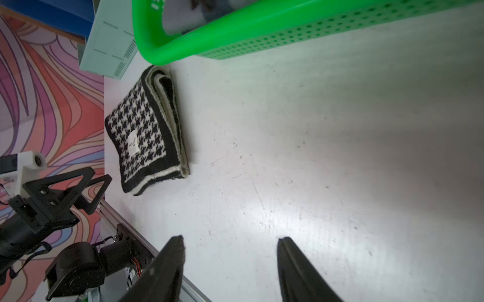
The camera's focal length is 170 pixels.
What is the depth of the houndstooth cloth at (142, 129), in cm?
28.4
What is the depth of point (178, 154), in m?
0.26
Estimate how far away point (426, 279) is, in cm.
12.4
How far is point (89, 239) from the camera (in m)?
0.63
